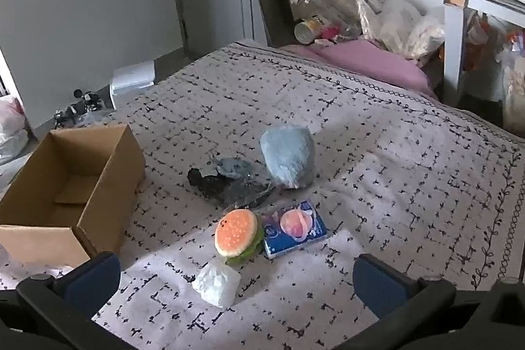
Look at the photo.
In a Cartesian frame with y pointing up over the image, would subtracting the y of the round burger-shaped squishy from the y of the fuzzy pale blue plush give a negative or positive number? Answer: positive
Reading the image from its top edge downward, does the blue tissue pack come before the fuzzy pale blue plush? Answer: no
